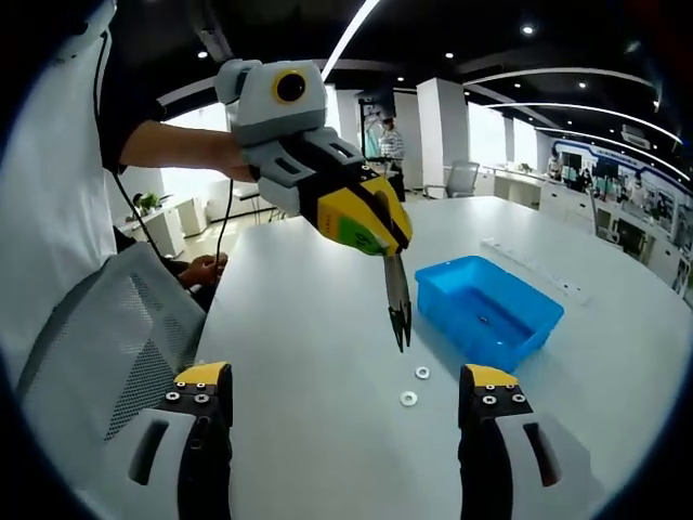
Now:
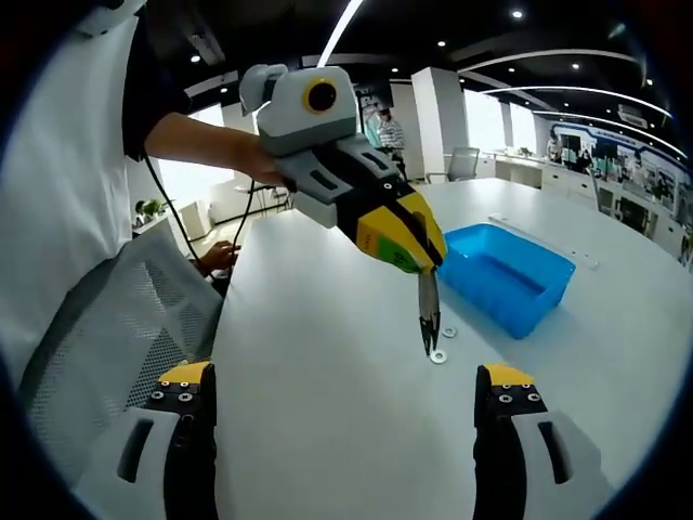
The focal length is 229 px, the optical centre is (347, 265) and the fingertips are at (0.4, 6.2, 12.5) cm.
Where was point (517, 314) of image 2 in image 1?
[496, 359]
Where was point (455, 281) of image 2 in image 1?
[436, 317]
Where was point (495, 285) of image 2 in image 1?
[476, 326]
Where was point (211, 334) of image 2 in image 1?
[193, 350]
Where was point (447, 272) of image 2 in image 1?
[429, 308]
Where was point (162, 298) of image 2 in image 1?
[148, 311]
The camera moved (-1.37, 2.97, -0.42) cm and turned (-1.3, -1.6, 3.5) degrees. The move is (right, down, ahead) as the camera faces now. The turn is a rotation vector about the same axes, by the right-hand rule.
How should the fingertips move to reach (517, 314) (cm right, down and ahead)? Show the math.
Match in image 1: (496, 359)
Lens distortion: too large to triangulate
Depth ≈ 16.8 cm
Right of the camera ≈ 15.8 cm
Down from the camera ≈ 4.7 cm
Offset = (right, down, depth) - fingertips = (15.8, 4.7, 16.8) - (0.4, 6.2, 12.5) = (15.4, -1.5, 4.3) cm
Between the fingers? no
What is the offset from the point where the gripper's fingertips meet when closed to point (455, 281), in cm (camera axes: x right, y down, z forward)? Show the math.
Match in image 1: (436, 317)
Lens distortion: too large to triangulate
Depth ≈ 25.5 cm
Right of the camera ≈ 13.0 cm
Down from the camera ≈ 1.9 cm
Offset = (right, down, depth) - fingertips = (13.0, 1.9, 25.5) - (0.4, 6.2, 12.5) = (12.6, -4.3, 13.0) cm
Between the fingers? no
